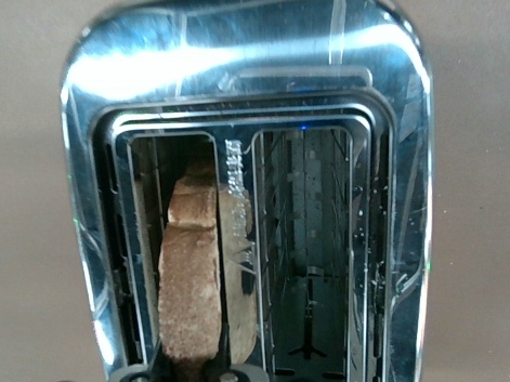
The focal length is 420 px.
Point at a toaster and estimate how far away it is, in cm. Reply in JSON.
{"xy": [297, 77], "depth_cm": 15.2}
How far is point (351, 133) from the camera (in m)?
0.155
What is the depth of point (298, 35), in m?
0.149
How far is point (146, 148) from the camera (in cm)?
17.8
